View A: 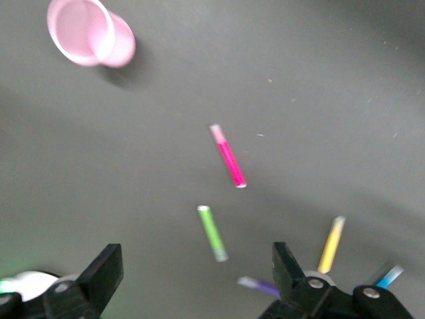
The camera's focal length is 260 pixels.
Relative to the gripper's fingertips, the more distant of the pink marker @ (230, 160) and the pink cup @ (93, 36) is the pink cup.
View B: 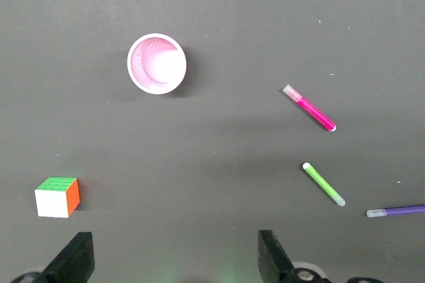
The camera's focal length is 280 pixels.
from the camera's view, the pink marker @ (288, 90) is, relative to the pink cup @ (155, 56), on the right.
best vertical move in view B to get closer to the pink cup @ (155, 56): up
